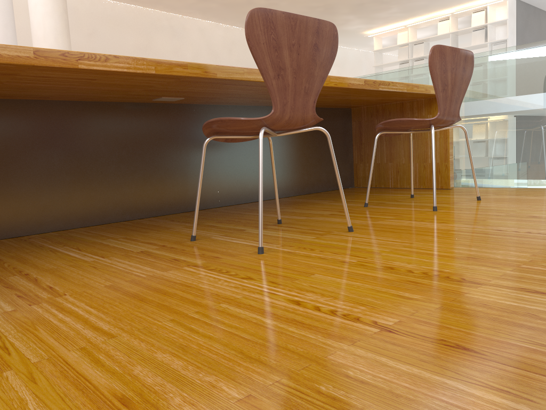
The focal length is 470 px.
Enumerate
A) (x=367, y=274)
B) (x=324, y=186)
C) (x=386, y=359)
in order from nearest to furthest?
(x=386, y=359) → (x=367, y=274) → (x=324, y=186)

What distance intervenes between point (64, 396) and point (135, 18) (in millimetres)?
8475

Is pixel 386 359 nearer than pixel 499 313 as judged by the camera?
Yes

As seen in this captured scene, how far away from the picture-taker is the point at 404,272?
1069 mm

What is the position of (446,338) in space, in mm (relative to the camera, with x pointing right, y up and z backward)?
(256, -197, -699)

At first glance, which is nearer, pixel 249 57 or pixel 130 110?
pixel 130 110

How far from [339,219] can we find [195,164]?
3.05 feet

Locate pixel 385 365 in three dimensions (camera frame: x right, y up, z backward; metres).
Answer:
(0.15, -0.21, -0.62)

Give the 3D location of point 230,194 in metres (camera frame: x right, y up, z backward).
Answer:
(-0.24, 0.06, -2.66)

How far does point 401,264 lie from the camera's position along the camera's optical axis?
1142 mm

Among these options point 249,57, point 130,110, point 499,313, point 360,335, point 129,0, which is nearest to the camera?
point 360,335

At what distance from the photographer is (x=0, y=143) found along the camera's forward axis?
6.18 feet

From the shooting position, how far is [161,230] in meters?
1.89

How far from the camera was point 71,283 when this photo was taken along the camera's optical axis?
1.14 m

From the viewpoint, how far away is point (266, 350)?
2.27 feet

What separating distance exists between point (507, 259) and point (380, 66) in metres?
9.98

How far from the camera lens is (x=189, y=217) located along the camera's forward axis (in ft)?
7.46

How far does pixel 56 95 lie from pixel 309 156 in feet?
5.32

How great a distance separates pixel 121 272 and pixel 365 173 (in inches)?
92.9

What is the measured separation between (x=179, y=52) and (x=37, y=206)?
7.28 m

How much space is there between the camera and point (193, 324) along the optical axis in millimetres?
817

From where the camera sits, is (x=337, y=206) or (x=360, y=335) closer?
(x=360, y=335)

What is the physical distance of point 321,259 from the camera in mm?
1246
